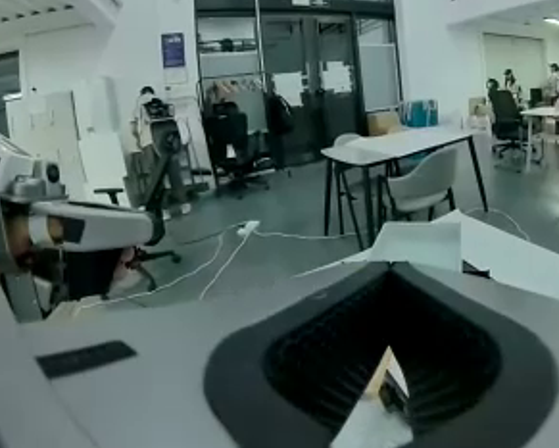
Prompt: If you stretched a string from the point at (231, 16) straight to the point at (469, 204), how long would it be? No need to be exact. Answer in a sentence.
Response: The Euclidean distance from the point at (231, 16) to the point at (469, 204) measures 4.2 metres.

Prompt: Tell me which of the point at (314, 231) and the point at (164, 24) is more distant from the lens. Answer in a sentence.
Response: Measured from the camera, the farther of the point at (314, 231) and the point at (164, 24) is the point at (164, 24).

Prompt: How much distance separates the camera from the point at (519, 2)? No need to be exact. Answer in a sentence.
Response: The range from the camera to the point at (519, 2) is 2.5 metres.

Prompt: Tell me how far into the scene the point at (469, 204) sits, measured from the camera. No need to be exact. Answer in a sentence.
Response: The estimated depth of the point at (469, 204) from the camera is 2.3 metres.

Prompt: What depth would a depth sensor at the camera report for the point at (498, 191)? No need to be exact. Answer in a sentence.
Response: The point at (498, 191) is at a depth of 2.3 metres.

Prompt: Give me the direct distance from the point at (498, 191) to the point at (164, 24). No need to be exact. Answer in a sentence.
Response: Going straight from the point at (498, 191) to the point at (164, 24) covers 4.6 metres.

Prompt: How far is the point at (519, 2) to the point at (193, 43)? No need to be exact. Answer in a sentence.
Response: Going straight from the point at (519, 2) to the point at (193, 43) covers 5.2 metres.

